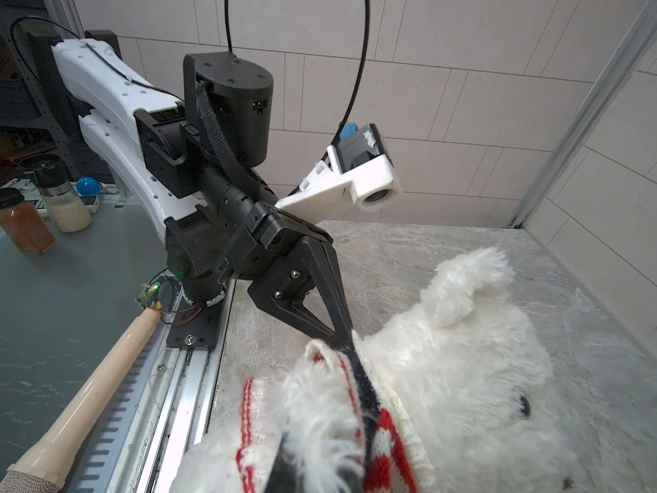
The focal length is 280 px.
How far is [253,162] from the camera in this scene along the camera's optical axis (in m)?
0.23

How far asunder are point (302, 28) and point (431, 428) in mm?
618

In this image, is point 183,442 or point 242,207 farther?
point 183,442

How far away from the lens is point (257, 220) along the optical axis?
0.18 m

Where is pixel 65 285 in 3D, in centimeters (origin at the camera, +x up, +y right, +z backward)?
(-6.1, -44.7, -43.1)

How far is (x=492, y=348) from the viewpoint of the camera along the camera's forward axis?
0.461 feet

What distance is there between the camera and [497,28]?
1.885 ft

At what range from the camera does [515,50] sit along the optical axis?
0.60 m

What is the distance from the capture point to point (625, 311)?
0.57m

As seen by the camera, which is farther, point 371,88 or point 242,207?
point 371,88

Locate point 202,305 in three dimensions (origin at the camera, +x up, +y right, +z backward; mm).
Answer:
(-90, -206, -429)

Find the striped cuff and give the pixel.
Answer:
[250, 426]

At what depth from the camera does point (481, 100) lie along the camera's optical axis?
0.64 meters

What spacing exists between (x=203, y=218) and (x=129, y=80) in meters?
0.15

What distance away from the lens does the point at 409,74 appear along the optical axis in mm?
598

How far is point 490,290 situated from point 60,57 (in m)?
0.44

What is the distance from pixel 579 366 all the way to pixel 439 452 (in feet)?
1.67

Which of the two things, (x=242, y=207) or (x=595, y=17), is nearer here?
(x=242, y=207)
